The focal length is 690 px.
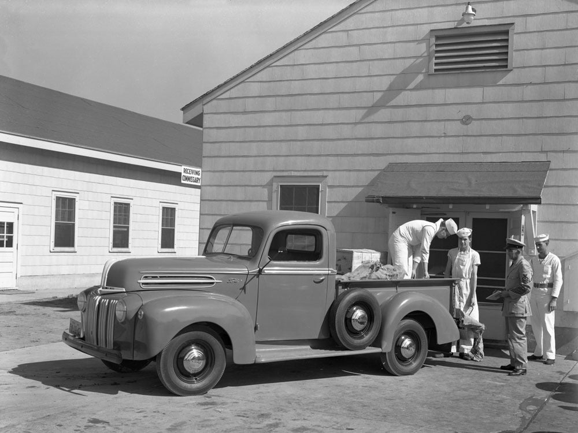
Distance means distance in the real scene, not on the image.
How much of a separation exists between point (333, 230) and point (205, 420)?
3.21m

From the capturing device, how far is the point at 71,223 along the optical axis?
18.5 m

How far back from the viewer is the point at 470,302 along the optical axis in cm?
977

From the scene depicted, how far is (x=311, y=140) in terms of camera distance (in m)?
12.4

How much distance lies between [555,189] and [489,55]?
96.3 inches

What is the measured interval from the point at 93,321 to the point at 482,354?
550 cm

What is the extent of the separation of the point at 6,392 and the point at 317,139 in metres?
7.20

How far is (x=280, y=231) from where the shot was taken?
26.5ft

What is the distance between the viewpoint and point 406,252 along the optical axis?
9750mm

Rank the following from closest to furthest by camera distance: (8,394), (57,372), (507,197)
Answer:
(8,394), (57,372), (507,197)

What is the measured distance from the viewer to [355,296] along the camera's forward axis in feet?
26.1

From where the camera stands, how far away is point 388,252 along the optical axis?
11477 mm

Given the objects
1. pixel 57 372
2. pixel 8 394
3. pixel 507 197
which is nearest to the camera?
pixel 8 394

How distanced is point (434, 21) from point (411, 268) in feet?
14.7

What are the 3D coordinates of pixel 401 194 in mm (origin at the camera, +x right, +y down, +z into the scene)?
(1785, -352, 10828)

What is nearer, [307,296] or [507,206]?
[307,296]

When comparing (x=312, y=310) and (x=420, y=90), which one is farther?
(x=420, y=90)

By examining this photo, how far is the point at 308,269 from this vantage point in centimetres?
799

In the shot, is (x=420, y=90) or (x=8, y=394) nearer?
(x=8, y=394)

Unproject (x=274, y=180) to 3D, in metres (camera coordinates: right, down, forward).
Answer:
(-0.26, -0.66, 12.59)

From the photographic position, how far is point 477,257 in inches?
385

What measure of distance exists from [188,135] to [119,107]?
11.2 feet

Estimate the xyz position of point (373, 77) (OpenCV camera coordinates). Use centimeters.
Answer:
(149, -245, 1204)
